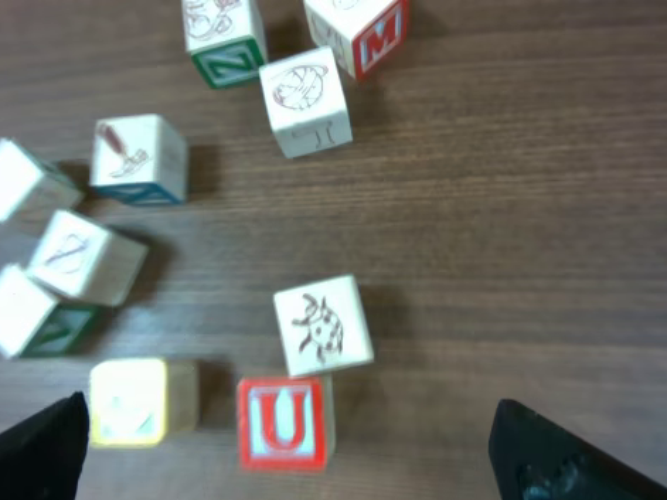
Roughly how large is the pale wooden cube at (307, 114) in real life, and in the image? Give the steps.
Physical size ≈ 3.9 cm
Edges: (293, 57), (317, 150)
Size in pixels = √((317 − 293)² + (150 − 57)²) = 96 px
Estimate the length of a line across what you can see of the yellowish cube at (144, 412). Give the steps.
Physical size ≈ 3.1 cm
Edges: (144, 359), (144, 446)
Size in pixels = 446 − 359 = 87 px
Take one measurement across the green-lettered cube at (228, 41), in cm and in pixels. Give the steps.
Physical size ≈ 3.3 cm
Edges: (188, 46), (264, 37)
Size in pixels = √((264 − 188)² + (46 − 37)²) = 77 px
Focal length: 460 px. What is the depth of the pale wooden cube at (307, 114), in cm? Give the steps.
Distance = focal length × physical size ÷ size in pixels = 460 × 3.9 ÷ 96 = 18.7 cm
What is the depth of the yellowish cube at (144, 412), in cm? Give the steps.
Distance = focal length × physical size ÷ size in pixels = 460 × 3.1 ÷ 87 = 16.4 cm
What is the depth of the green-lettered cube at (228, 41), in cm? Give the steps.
Distance = focal length × physical size ÷ size in pixels = 460 × 3.3 ÷ 77 = 19.7 cm
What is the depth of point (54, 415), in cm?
8.3
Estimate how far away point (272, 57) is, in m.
0.222
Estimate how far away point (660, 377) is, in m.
0.162
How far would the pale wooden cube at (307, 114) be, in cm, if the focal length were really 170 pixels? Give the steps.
Distance = focal length × physical size ÷ size in pixels = 170 × 3.9 ÷ 96 = 6.9 cm
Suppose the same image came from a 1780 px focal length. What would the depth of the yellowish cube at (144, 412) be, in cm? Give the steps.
Distance = focal length × physical size ÷ size in pixels = 1780 × 3.1 ÷ 87 = 63.4 cm
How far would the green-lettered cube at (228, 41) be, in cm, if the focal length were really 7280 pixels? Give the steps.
Distance = focal length × physical size ÷ size in pixels = 7280 × 3.3 ÷ 77 = 312.0 cm
